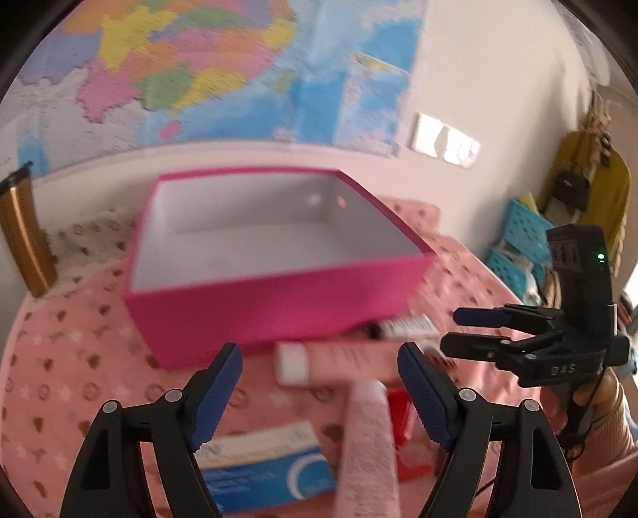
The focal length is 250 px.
Would you say the white cap at (291, 355) is farther from the viewer than the pink box at (249, 258), or closer to the viewer? closer
On screen, is the pink box at (249, 258) positioned down or up compared with the white cap at (291, 355)? up
Is the white cap at (291, 355) narrow enough to fit in the gripper, which opens to 5 cm? Write 1 for yes and 0 for no. 1
